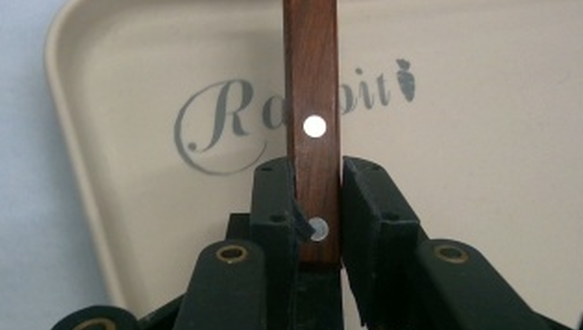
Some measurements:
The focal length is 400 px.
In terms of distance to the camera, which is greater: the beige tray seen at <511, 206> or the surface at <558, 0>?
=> the surface at <558, 0>
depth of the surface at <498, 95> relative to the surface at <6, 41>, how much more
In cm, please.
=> 6.6 centimetres
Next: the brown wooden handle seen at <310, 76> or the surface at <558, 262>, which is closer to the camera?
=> the brown wooden handle seen at <310, 76>
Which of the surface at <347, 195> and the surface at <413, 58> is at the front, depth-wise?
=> the surface at <347, 195>
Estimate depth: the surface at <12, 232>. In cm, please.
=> 9.7 centimetres
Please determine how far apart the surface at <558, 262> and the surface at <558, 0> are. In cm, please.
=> 15.8 centimetres
